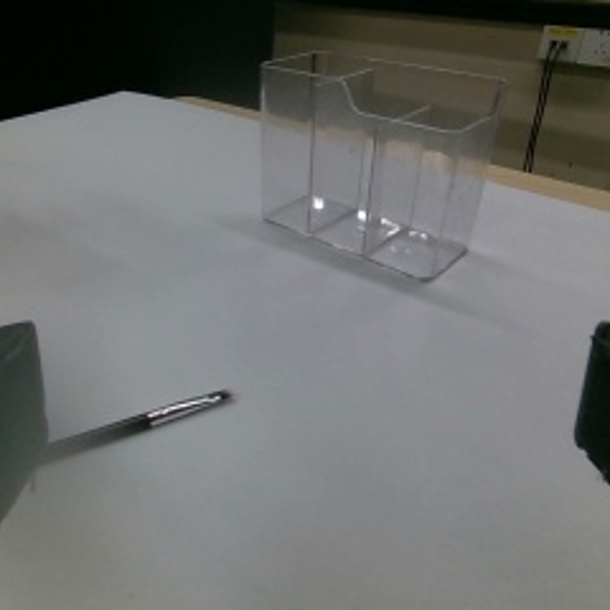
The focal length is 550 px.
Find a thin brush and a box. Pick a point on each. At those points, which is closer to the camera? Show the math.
Thin brush: pixel (148, 420), depth: about 22.0 cm
Box: pixel (377, 158), depth: about 29.1 cm
Compare the depths: 22.0 < 29.1
Answer: thin brush
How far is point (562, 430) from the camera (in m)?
0.216
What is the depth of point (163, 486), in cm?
19.6
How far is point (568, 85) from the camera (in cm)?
127.5
